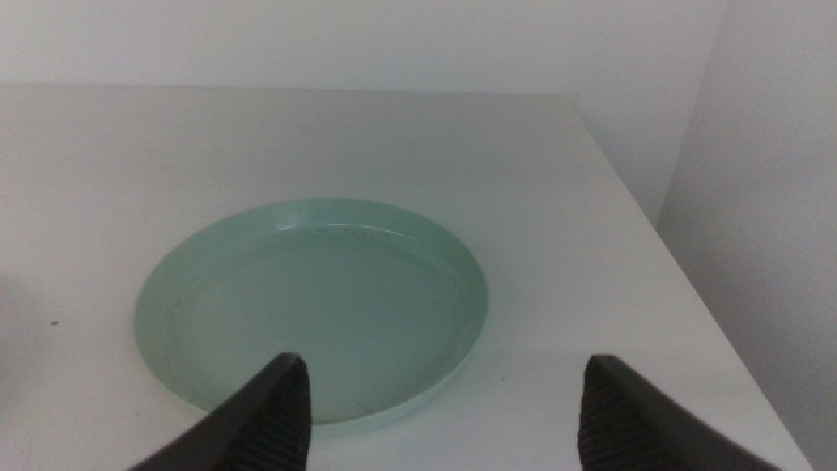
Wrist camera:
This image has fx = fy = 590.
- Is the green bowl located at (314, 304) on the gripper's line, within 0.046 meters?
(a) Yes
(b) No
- b
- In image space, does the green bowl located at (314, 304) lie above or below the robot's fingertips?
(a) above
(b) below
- a
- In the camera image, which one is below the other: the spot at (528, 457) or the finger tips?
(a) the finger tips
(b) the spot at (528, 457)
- b
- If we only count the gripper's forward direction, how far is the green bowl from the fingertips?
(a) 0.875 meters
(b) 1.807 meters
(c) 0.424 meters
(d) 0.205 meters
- d
